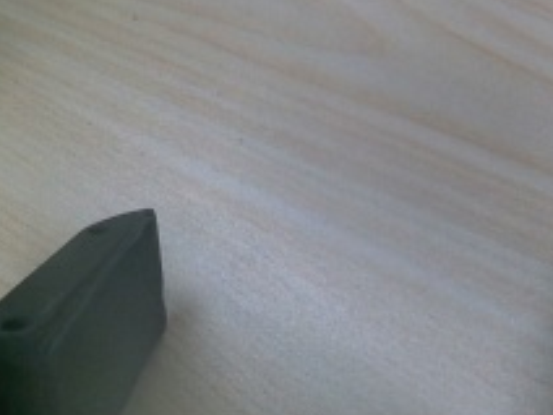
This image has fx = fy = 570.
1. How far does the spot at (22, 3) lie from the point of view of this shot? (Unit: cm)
15.0cm
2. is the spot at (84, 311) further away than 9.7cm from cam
no
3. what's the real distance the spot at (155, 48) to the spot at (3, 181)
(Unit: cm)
4.5cm
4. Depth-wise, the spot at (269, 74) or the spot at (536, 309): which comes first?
the spot at (536, 309)
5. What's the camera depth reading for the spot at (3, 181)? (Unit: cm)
12.4cm
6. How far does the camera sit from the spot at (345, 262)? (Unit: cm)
10.8cm
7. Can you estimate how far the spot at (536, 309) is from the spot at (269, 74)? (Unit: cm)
7.7cm
